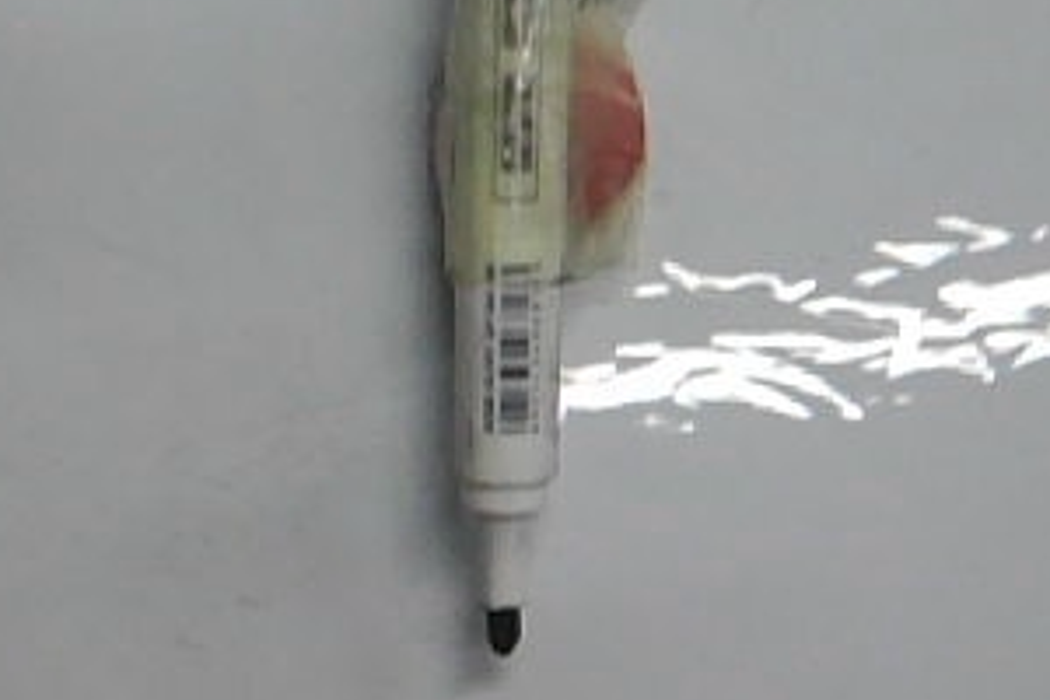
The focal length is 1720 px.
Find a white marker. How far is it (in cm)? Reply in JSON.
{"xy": [505, 162], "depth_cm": 23.2}
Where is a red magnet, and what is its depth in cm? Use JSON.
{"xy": [607, 145], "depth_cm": 24.2}
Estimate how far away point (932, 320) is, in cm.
25.7
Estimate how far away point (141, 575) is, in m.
0.26
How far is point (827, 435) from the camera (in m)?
0.26
